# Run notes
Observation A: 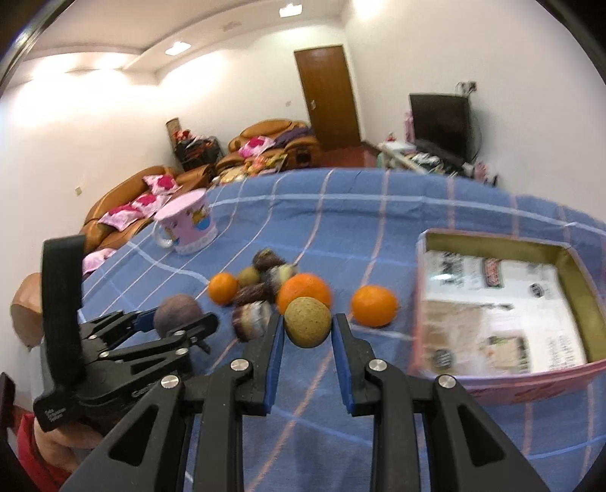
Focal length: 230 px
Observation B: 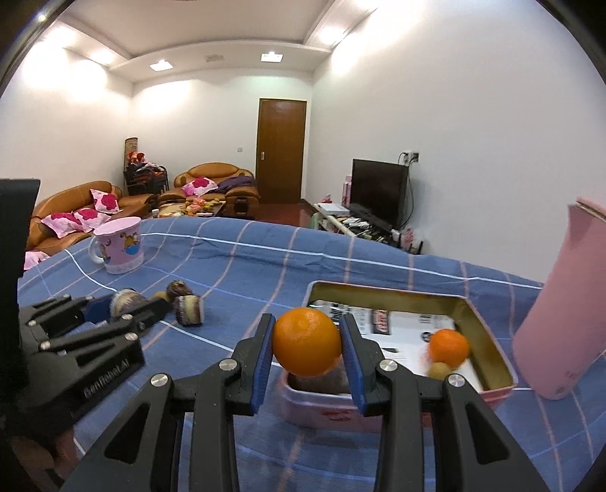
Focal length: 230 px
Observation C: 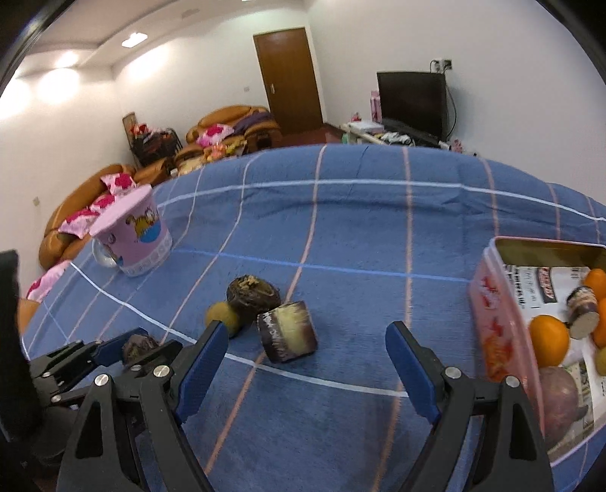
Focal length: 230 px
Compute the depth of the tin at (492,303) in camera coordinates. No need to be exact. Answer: It's roughly 0.11 meters from the lens.
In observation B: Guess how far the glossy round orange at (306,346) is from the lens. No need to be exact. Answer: 0.10 meters from the camera.
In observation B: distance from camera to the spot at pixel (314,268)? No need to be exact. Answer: About 0.33 meters.
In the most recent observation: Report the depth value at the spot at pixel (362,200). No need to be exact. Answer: I'd estimate 0.21 meters.
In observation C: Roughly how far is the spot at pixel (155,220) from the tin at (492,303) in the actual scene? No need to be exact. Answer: Roughly 0.34 meters.
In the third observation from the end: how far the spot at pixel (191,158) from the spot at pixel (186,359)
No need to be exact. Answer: 4.19 meters
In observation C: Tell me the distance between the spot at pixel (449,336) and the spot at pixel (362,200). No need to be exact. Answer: I'd say 0.14 meters.
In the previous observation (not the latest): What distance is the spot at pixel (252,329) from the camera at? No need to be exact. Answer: Approximately 0.25 meters.
